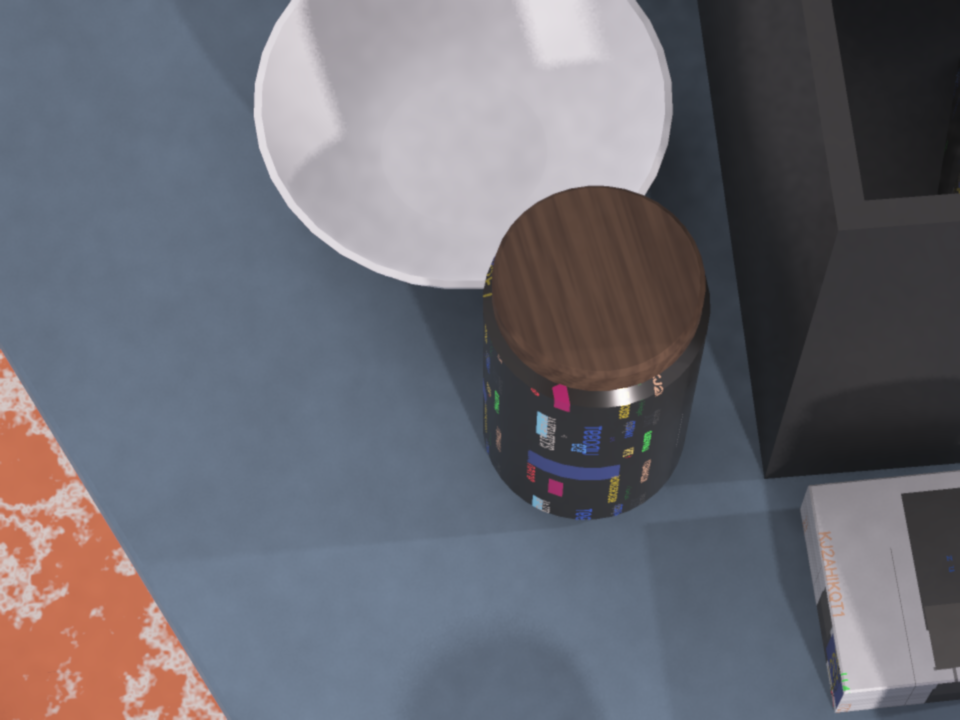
Checking the point at [281, 386] against the jar @ [591, 350], the farther from the camera turns out to be the point at [281, 386].
The distance separating the bowl @ [454, 121] and the jar @ [591, 350] is roughly 22.0 cm.
The straight-line distance between the point at [281, 386] and the point at [315, 69] is 13.5 cm.
The estimated depth of the bowl @ [454, 121] from the camera is 102.8 cm.
